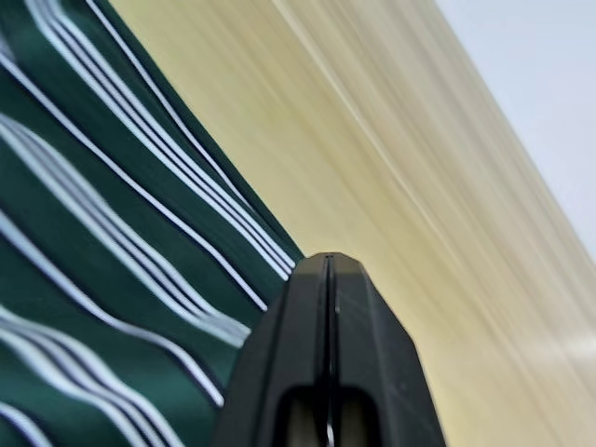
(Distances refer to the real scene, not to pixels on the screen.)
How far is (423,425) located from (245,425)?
1.27 inches

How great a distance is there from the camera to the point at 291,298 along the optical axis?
0.222 feet

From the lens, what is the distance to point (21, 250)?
0.377ft

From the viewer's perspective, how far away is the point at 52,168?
0.408 ft

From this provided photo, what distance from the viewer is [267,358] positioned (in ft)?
0.200

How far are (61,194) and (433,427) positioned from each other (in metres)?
0.159

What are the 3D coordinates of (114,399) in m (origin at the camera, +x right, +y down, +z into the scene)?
(-0.084, 0.070, 0.124)

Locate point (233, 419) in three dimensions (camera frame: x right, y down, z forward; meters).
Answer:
(-0.014, 0.033, 0.053)

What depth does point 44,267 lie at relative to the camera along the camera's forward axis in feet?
0.388

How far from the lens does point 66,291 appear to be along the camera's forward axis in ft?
0.399

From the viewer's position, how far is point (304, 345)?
6.1 cm

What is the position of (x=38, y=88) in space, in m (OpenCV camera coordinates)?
(-0.120, -0.068, 0.125)

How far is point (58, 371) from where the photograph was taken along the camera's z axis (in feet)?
0.386

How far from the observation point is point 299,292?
69 mm
